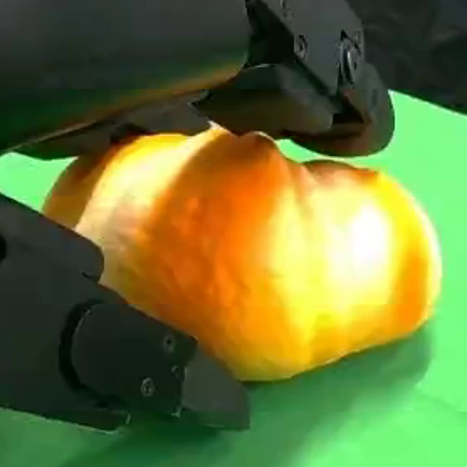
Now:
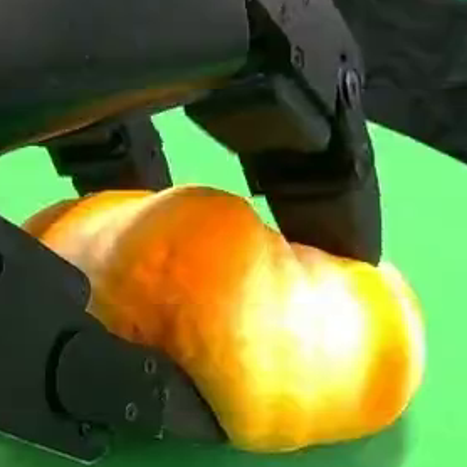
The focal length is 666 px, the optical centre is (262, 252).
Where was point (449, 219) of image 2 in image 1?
[451, 163]
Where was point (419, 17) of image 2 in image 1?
out of view
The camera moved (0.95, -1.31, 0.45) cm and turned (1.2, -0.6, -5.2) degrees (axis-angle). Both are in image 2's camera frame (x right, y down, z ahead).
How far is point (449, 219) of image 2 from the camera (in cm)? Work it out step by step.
Match in image 1: (451, 163)
Lens distortion: small
Without the rotation = (451, 163) rotated by (-1.2, 0.6, 5.2) degrees = (465, 195)
Parallax in y = 195 - 219 = -24 px
Pixels from centre = 195 - 252 = -57 px
Depth = (focal length × move down - pixels from centre × move ahead) / parallax = (666 × (-1.31) - (-57) × 0.45) / (-24) = (-872.46 - (-25.65)) / (-24) = -846.81 / (-24) = 35.3 cm
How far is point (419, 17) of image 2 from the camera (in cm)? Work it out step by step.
Match in image 1: out of view, so can't triangulate
Depth by eye ≈ 84.4 cm
